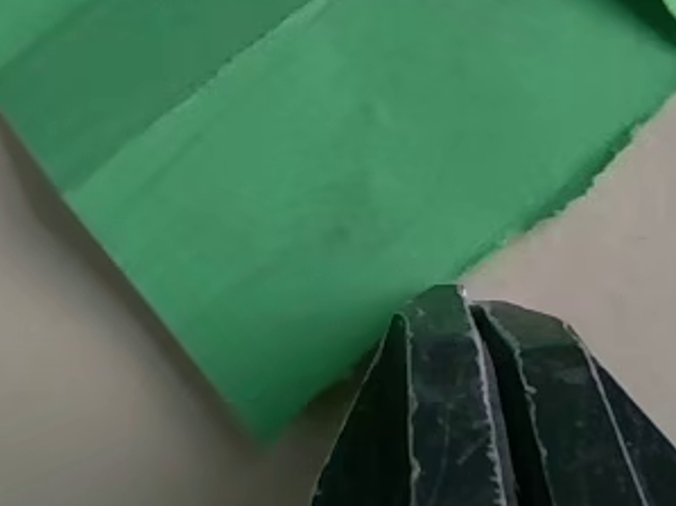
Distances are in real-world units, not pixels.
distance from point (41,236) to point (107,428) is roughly 29mm
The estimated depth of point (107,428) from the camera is 111mm.
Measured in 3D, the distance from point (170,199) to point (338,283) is 25mm.
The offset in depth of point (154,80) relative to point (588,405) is 51mm.
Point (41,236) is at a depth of 123mm.
